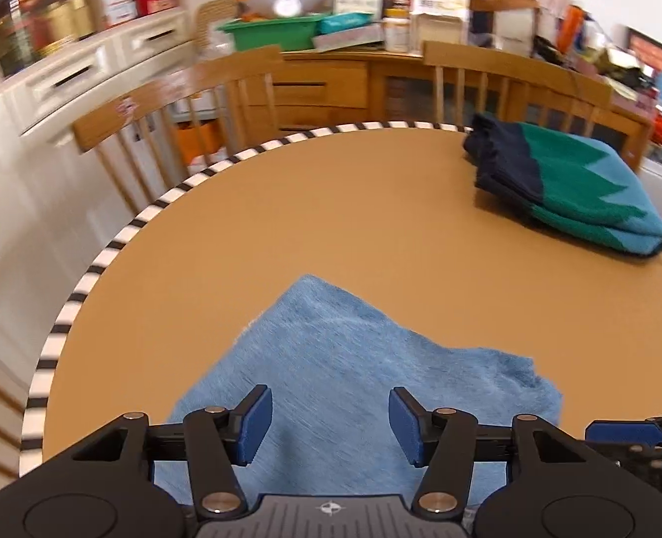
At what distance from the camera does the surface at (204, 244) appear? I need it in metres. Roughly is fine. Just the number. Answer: 0.40
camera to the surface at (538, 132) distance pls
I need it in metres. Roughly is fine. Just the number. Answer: 0.49
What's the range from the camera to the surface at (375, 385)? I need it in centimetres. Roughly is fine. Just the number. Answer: 22
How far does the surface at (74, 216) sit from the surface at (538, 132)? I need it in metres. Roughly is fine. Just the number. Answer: 1.16
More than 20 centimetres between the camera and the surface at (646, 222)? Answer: yes
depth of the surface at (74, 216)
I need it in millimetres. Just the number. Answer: 904
